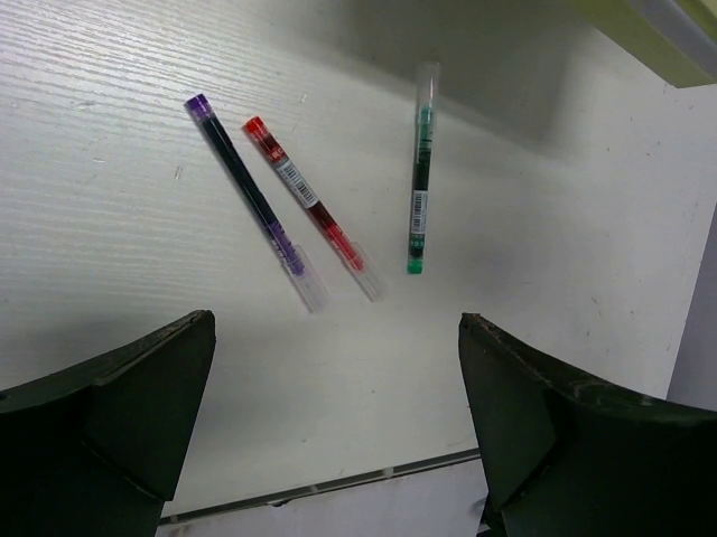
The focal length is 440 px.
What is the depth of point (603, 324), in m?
0.471
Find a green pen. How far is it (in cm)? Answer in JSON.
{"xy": [429, 72], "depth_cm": 29.3}
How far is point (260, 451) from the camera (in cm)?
28.4
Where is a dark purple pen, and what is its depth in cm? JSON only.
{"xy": [305, 279], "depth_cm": 27.5}
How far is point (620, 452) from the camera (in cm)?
5.9
